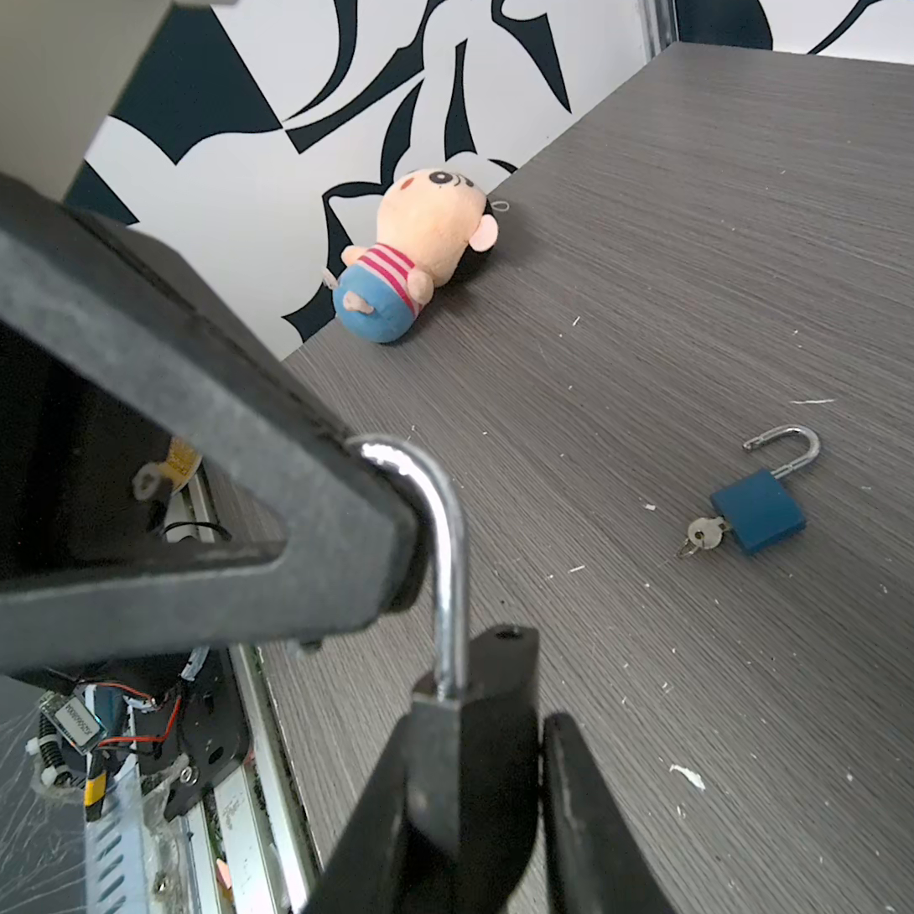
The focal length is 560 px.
Looking across the image horizontally, which side of the gripper fingers is the key at pixel <703, 534> on? -> right
Relative to where the key at pixel <703, 534> is, is the small dark padlock at pixel <434, 758> farther from the lens or closer to it? -> closer
Which horizontal side of the blue padlock at pixel <760, 509> does the robot's hand occupy in the photo? -> left
